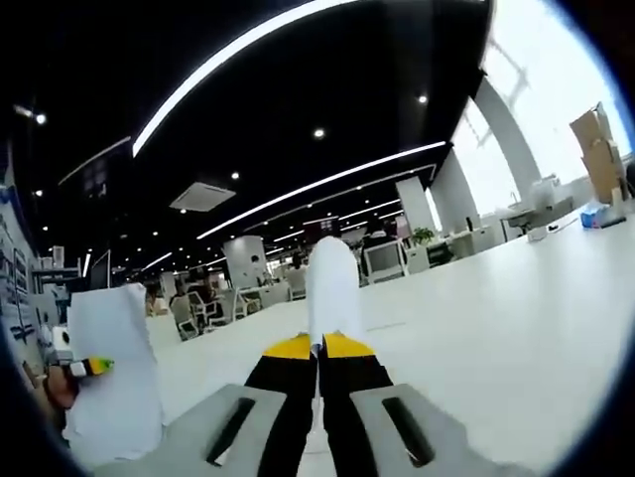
need distance the point at 402,283 to the point at 356,220
Use feet. Tell me briefly.
17.4ft

Next: depth of the point at 218,273 minus depth of the point at 424,258. Use feet. Tell me briefly.
Just about 8.1ft.

Guess how far the point at 313,225 is from the lens. Use feet. Tell me briefly.
Looks like 10.7ft.

